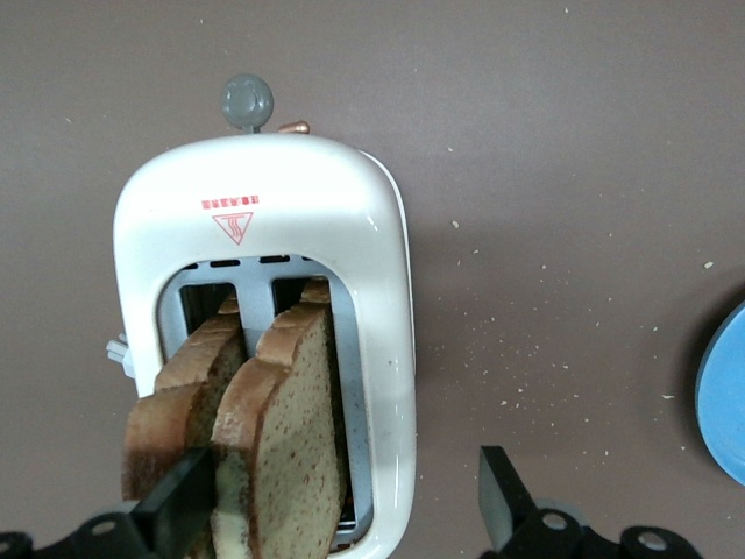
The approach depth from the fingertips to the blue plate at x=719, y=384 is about 7 inches.
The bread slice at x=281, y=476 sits 1 inch from the gripper's fingertips.
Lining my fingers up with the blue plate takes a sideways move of 11 inches right.
